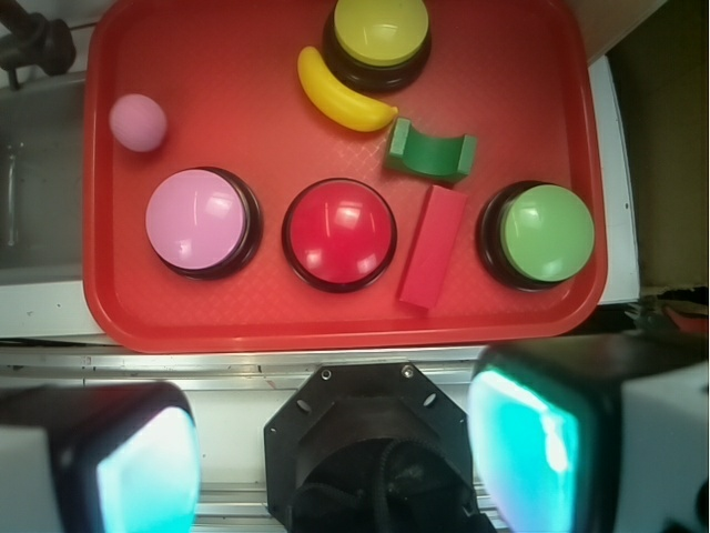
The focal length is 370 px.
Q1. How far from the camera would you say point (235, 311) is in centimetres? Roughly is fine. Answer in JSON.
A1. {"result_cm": 29}

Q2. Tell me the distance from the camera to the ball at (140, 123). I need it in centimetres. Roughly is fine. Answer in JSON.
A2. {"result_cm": 26}

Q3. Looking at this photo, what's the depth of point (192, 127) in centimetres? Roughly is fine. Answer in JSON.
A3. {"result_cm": 29}

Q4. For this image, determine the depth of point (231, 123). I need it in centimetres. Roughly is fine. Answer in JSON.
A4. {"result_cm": 29}

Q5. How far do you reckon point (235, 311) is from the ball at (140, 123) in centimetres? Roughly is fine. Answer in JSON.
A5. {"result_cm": 16}

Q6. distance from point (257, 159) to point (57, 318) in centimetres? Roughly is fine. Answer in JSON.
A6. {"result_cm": 22}

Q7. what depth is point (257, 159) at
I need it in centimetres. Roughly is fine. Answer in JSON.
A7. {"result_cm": 29}

